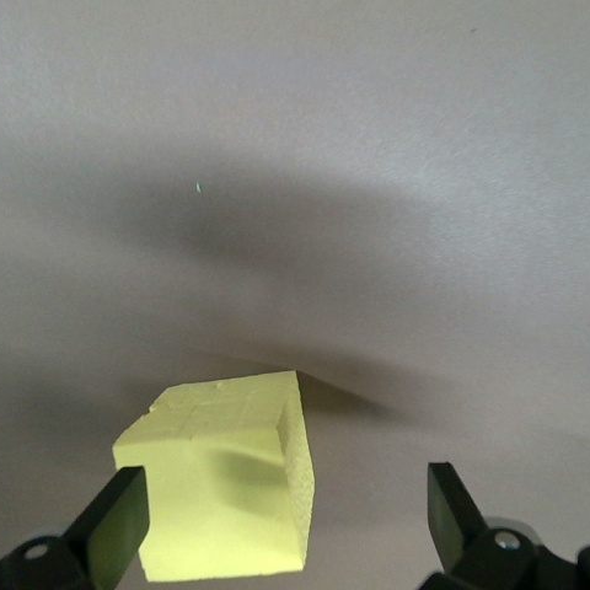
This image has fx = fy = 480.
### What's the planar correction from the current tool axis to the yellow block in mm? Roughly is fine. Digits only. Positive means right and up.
-24, 7

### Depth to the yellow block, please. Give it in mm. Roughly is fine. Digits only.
165

